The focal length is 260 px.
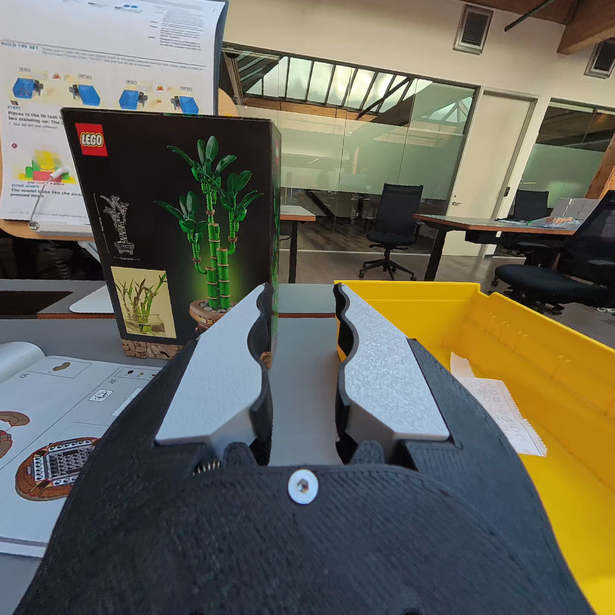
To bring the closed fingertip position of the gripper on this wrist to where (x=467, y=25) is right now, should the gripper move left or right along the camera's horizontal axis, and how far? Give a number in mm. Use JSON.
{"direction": "right", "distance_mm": 2039}

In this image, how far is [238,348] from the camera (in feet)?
0.294

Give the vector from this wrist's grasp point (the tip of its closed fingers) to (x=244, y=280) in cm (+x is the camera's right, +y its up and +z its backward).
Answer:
(-6.7, 1.7, -12.7)

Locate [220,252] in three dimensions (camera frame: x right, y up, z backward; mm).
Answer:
(-91, 57, -269)

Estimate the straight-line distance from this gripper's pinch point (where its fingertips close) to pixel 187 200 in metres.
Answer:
0.177

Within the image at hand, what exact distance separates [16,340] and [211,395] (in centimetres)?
45.6

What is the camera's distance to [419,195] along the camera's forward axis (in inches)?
113.98

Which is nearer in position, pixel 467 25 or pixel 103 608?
pixel 103 608

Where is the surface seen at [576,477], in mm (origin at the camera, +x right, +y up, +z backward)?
(232, -146, -222)

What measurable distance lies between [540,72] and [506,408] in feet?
18.744

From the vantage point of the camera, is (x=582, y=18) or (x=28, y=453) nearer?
(x=28, y=453)

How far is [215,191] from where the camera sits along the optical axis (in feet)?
0.808

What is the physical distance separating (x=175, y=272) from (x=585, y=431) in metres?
0.425

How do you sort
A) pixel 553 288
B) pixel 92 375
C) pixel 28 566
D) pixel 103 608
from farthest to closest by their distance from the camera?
pixel 553 288 → pixel 92 375 → pixel 28 566 → pixel 103 608

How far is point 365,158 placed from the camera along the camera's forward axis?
3.837 m

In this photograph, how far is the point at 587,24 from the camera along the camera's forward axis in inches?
127.80

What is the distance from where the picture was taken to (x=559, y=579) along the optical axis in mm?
42

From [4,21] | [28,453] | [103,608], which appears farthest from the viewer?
[4,21]

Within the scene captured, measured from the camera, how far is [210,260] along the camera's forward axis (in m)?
0.273

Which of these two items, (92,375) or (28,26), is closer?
(92,375)

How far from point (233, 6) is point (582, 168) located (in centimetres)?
584.5

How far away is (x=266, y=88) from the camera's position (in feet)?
11.108

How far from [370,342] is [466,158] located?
17.125ft

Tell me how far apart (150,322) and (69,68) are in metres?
0.373

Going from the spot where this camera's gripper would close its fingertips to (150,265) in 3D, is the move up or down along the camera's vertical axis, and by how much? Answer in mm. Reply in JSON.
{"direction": "up", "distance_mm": 32}

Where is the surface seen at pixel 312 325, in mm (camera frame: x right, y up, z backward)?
(8, -31, -438)

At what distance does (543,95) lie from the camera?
3772 mm
